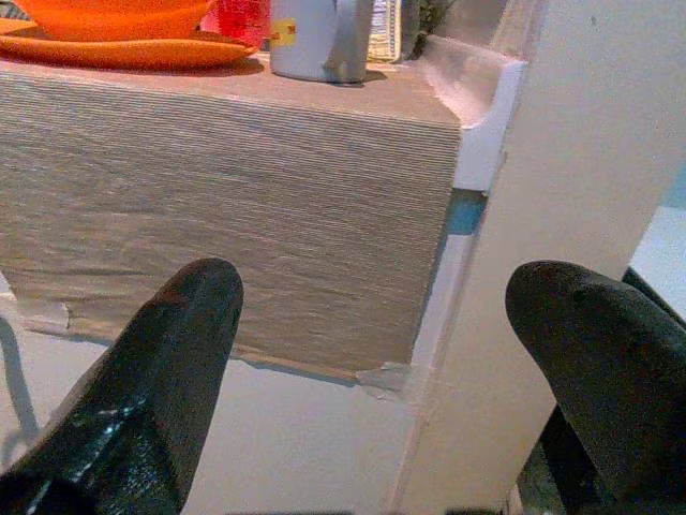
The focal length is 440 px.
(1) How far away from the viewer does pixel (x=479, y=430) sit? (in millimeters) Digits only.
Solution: 332
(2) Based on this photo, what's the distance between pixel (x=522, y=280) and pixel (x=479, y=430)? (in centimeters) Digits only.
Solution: 27.6
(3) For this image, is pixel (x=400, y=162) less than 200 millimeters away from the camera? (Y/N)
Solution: N.
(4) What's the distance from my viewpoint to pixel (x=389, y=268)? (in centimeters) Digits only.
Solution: 27.0
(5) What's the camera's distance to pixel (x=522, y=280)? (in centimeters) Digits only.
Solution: 9.8
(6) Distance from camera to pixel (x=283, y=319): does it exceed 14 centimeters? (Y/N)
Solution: Y.
